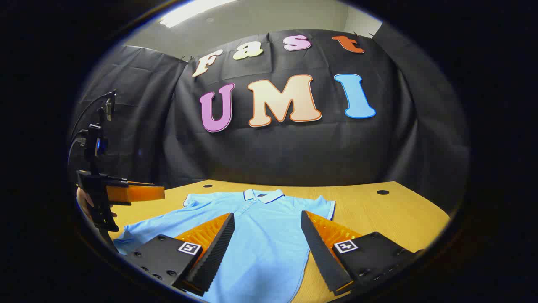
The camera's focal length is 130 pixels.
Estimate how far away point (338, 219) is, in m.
0.28
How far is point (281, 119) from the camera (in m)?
0.62
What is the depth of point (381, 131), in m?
0.48
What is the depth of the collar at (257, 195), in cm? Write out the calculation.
True span ≈ 14.5 cm
Opposite edges: (243, 195), (280, 196)
Apparent span = sqrt((280 - 243)^2 + (196 - 195)^2) = 37 px
Depth = focal length * true span / apparent span = 130 * 14.5 / 37 = 50.9 cm
